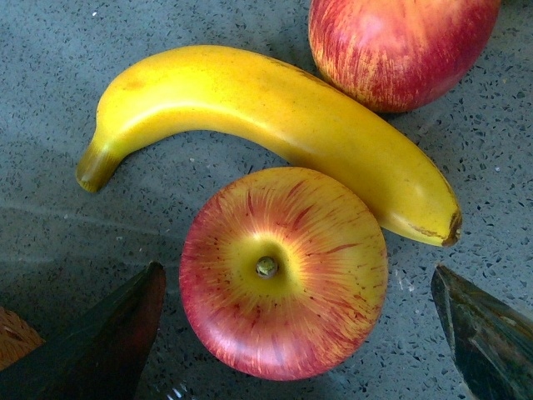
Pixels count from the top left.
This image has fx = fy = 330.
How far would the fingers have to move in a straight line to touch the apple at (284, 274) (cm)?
0.3 centimeters

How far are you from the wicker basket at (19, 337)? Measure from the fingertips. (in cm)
15.0 centimeters

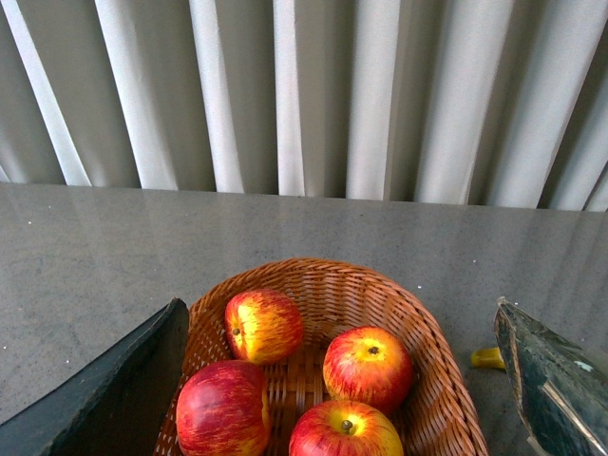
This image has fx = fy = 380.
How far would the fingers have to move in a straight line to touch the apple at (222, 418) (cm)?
17.3 centimeters

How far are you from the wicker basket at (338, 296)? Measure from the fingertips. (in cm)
30.0 centimeters

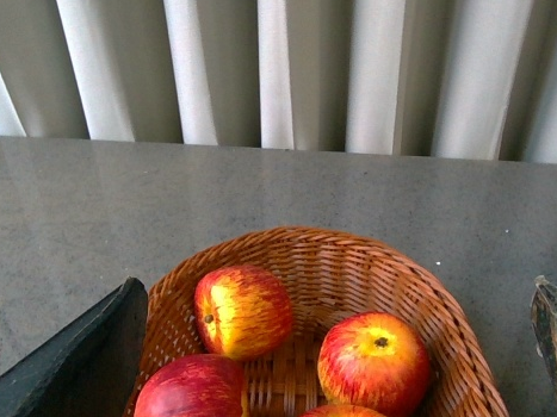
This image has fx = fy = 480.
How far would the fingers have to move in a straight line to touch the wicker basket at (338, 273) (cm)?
30.0 centimeters

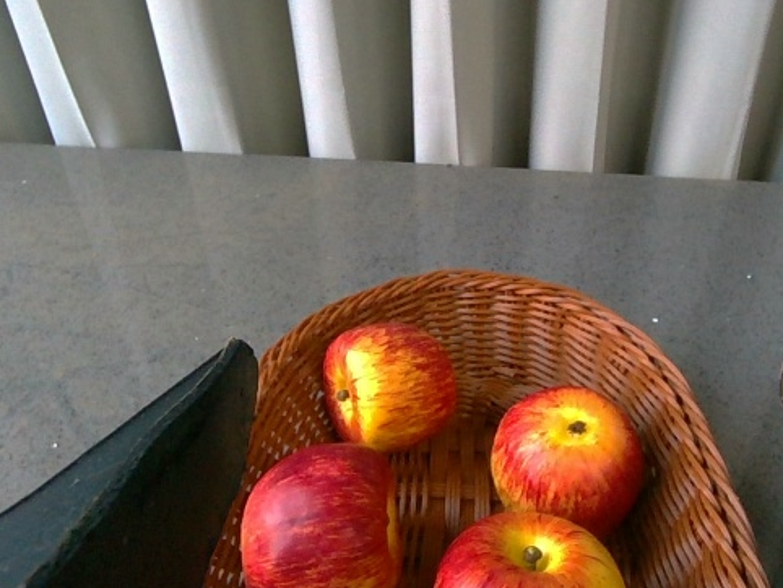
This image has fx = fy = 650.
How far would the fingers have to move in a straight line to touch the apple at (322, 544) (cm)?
17.3 centimeters

